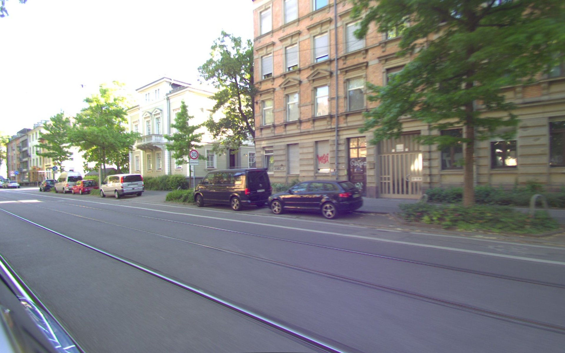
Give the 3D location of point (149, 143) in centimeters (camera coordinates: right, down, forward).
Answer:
(-1390, -330, 3159)

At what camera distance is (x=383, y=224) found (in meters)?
9.76

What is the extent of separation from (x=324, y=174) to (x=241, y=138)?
11.1 metres

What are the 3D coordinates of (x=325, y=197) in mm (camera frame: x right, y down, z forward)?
(1768, 790, 10997)

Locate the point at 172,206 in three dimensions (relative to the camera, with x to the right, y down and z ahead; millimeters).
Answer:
(-6280, 1802, 17388)

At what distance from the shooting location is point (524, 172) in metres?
12.4

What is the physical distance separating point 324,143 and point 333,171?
1964 millimetres

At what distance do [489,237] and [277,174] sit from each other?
1493 cm

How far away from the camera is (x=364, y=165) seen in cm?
1733

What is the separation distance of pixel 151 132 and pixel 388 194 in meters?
27.2

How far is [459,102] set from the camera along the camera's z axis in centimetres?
889

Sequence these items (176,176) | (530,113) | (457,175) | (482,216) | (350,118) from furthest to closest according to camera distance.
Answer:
(176,176) > (350,118) > (457,175) > (530,113) > (482,216)

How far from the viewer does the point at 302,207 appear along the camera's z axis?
11.8m

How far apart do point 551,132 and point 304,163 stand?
1226cm

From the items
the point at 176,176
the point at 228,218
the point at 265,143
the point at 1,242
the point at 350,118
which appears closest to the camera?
the point at 1,242

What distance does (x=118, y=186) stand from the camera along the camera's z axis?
22.9 metres

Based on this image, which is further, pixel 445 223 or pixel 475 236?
pixel 445 223

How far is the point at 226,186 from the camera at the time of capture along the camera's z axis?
14475mm

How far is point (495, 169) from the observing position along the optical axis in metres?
13.1

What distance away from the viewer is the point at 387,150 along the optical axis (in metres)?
16.4

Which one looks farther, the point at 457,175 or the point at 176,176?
the point at 176,176

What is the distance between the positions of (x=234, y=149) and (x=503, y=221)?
2305 cm

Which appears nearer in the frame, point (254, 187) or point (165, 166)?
point (254, 187)
